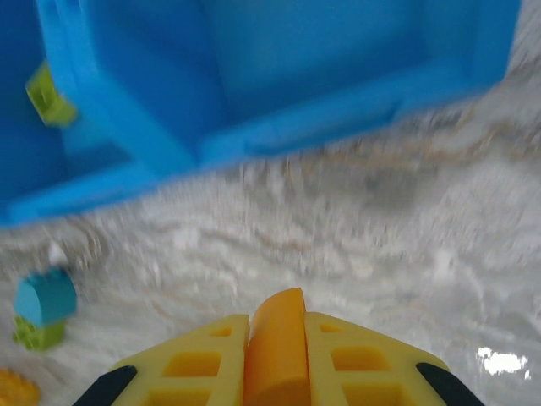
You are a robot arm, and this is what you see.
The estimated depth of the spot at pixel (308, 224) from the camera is 21.2 cm.
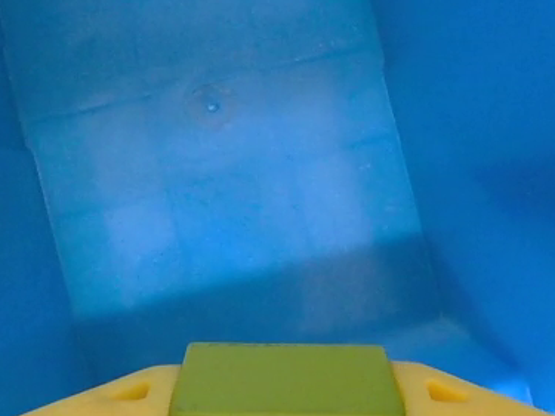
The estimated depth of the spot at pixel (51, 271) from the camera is 18.4 cm.
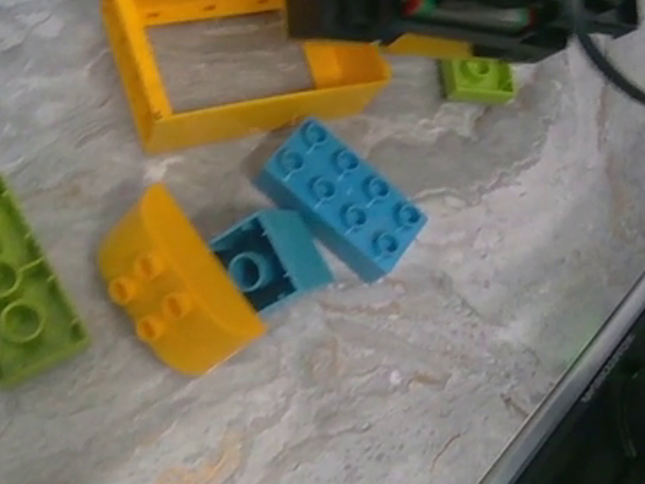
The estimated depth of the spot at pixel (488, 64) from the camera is 32.8 cm.
